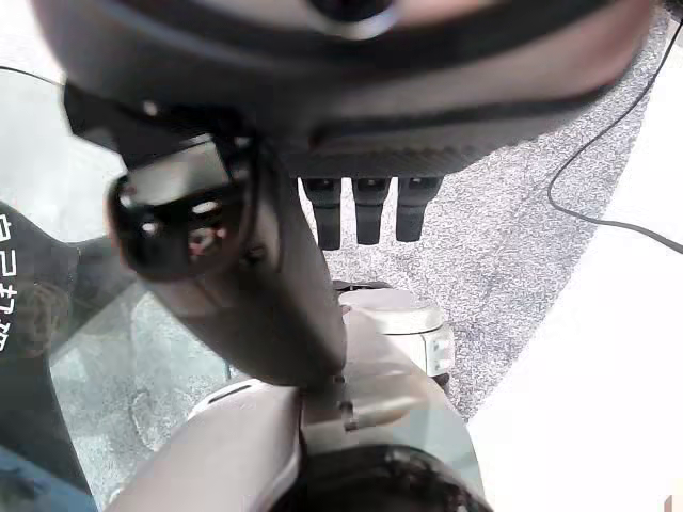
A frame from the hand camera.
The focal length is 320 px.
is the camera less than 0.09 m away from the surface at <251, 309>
yes
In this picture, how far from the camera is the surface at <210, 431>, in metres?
0.096 m
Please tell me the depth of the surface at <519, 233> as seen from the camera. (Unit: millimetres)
712 mm
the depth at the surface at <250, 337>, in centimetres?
6.8 cm
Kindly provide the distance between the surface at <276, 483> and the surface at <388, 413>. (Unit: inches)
1.4 in
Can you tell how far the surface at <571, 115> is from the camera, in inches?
2.1 in
